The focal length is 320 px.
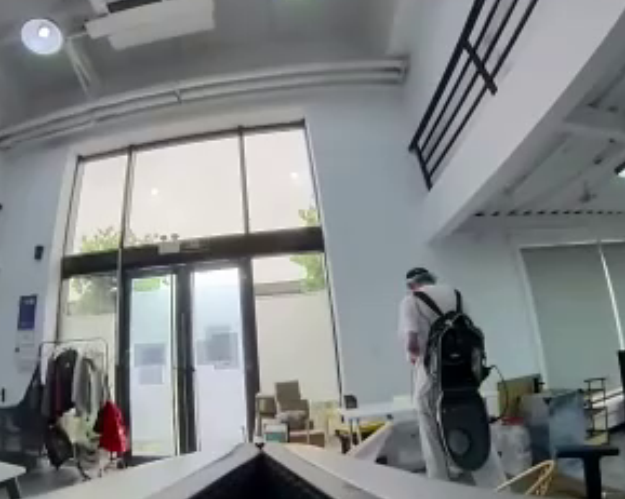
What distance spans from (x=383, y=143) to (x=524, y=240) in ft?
7.877

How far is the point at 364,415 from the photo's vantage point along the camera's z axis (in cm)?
239.3

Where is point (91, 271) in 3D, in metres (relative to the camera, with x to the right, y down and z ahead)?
(-3.126, 0.262, 3.975)

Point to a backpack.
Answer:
(444,357)

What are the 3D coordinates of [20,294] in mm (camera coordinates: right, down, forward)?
(-4134, 575, 3492)

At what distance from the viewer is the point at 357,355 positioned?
3722 millimetres

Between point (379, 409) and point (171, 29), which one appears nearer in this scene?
point (379, 409)

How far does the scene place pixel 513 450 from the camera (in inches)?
121.37

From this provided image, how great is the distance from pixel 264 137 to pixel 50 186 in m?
3.510

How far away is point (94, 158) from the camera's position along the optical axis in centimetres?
469.0

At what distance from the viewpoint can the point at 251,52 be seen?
194.32 inches

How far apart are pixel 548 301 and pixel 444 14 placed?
3787 mm

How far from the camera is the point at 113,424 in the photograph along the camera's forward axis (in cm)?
296.5

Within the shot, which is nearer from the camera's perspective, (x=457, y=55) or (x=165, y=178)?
(x=457, y=55)

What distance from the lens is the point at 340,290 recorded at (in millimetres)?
3972

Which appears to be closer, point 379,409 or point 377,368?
point 379,409

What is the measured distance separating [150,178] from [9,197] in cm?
252.4

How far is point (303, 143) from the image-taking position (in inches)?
195.15
